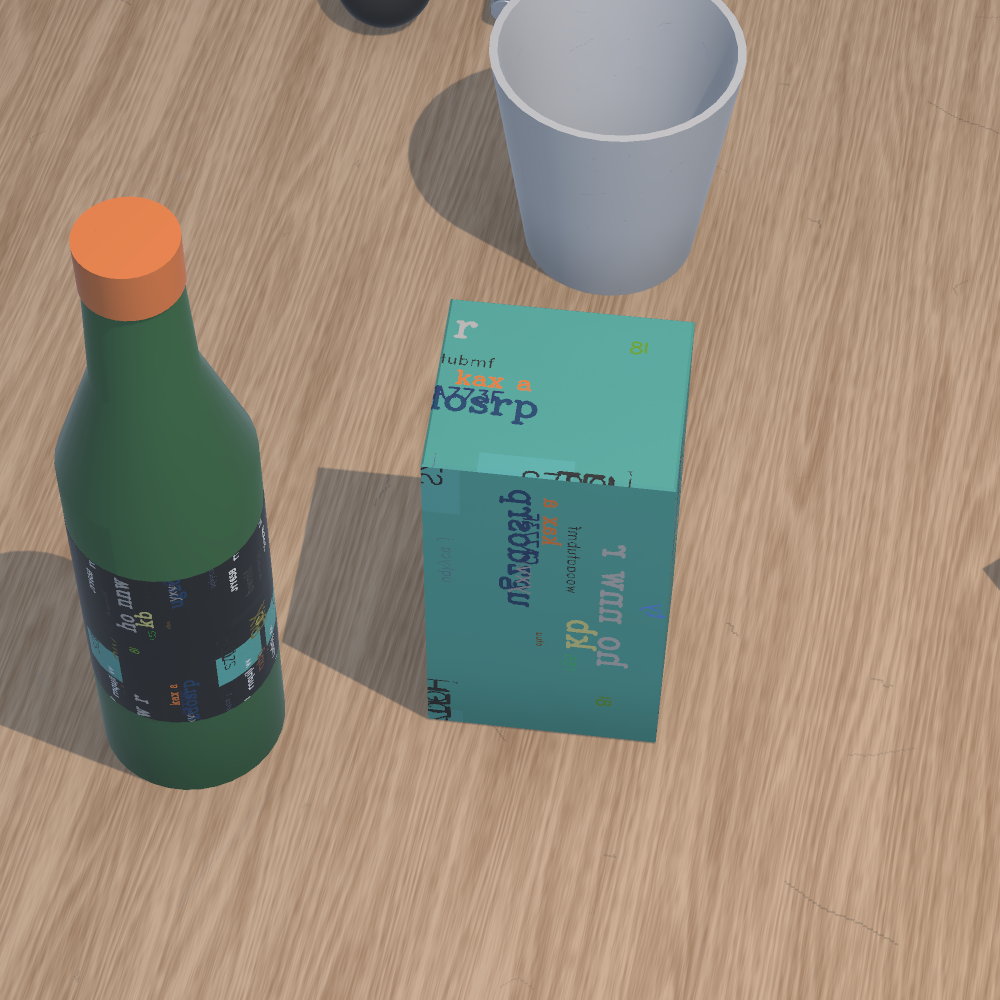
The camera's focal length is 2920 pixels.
The range from the camera to the box at <553, 517> is 87.0cm.
In the depth comparison of point <690, 489> and the bottle at <165, 517>, the closer one is the bottle at <165, 517>.
The camera sees the cup at <622, 86> at a depth of 108.6cm.
Point <627, 242> appears at a camera distance of 105.0cm.
The distance from the camera to point <273, 524> comes out to 101.5cm.
Between point <606, 501> and point <624, 205>, the more distant from the lens is point <624, 205>.
